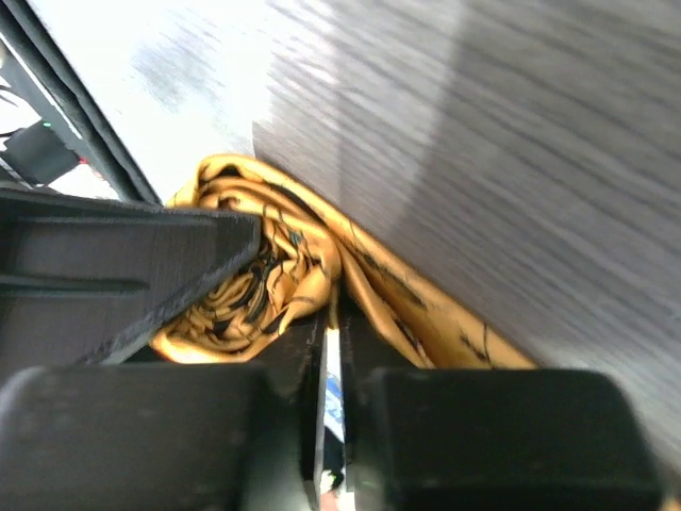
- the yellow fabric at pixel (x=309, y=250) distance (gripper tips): 3.6 cm
